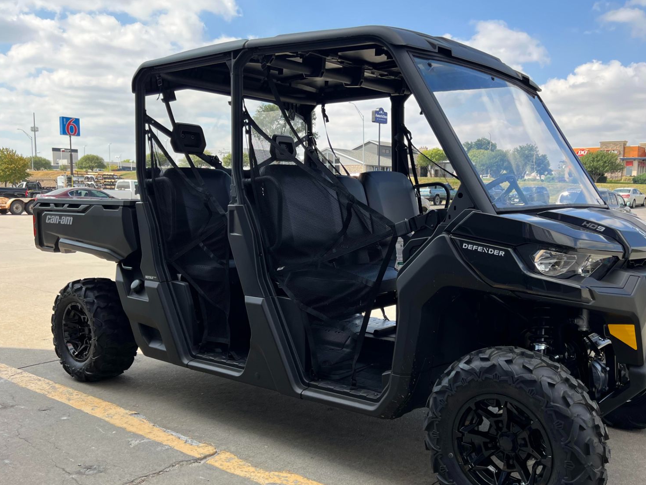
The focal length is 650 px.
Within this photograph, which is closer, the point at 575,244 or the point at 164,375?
the point at 575,244

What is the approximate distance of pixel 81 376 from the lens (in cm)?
493

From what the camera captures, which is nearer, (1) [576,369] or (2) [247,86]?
(1) [576,369]

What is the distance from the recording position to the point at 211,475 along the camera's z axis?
336 cm

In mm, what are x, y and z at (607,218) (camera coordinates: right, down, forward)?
(1315, -112, 2965)

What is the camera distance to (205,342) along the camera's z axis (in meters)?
4.33

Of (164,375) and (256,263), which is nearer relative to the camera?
(256,263)

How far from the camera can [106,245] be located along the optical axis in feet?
15.5

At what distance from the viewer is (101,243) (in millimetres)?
4755

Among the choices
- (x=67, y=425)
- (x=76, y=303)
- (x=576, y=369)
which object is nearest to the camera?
(x=576, y=369)

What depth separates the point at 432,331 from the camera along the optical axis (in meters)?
3.07

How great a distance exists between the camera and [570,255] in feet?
8.67

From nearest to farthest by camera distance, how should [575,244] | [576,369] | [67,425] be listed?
[575,244]
[576,369]
[67,425]

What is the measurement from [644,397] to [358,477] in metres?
1.85

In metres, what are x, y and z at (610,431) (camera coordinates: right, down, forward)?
(1.81, 1.19, 3.98)

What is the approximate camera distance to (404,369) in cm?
308

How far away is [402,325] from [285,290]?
898 mm

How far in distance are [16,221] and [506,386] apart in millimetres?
25548

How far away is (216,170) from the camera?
14.8 feet

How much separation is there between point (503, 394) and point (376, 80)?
2680 mm

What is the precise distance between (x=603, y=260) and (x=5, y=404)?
3884 mm

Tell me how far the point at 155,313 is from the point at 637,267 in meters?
2.92

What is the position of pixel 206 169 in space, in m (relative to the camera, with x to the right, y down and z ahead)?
(-0.78, -0.49, 4.47)
